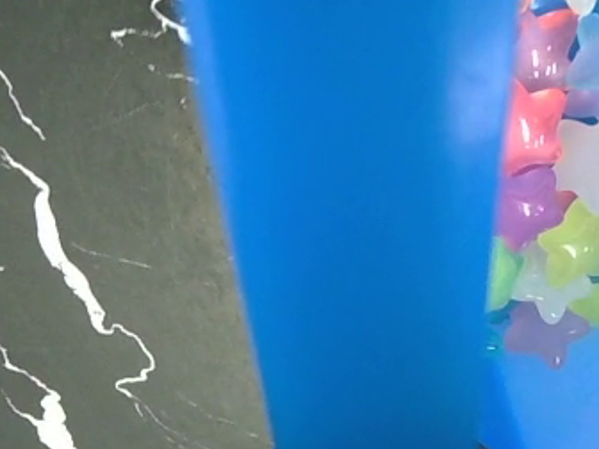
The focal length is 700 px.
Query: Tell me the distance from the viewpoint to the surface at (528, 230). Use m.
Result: Its depth is about 0.154m.
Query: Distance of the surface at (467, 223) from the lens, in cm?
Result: Maybe 3.8cm.
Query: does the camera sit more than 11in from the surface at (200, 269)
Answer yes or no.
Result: No
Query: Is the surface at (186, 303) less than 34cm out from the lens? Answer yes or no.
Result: Yes
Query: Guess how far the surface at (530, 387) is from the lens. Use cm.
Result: About 16.1cm from the camera.
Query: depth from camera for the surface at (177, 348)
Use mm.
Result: Maybe 231mm.
